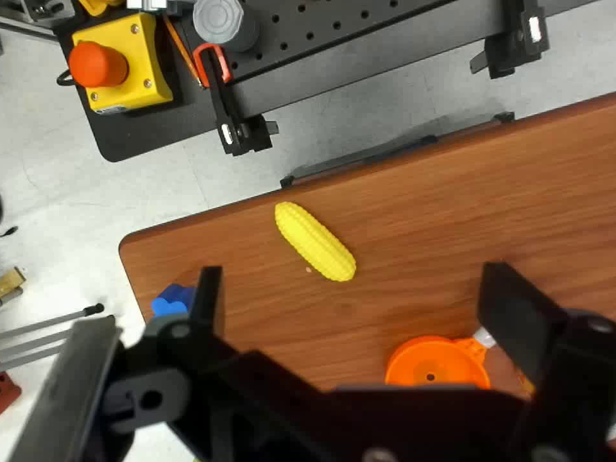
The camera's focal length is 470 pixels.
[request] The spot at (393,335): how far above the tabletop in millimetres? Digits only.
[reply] 0
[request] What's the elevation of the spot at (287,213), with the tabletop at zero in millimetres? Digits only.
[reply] 24
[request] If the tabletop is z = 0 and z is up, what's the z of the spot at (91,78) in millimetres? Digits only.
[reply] 27
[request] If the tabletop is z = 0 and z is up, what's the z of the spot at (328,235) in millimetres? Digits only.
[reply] 21
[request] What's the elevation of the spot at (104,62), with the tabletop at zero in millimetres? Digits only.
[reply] 27
